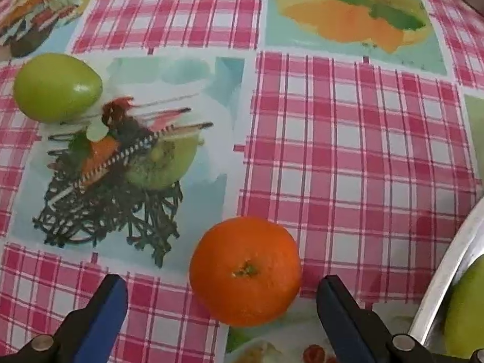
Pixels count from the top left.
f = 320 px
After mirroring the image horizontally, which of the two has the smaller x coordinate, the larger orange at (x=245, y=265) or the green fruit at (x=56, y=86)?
The larger orange.
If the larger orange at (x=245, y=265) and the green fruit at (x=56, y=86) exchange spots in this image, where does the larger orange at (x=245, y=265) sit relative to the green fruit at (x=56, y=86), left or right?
Left.
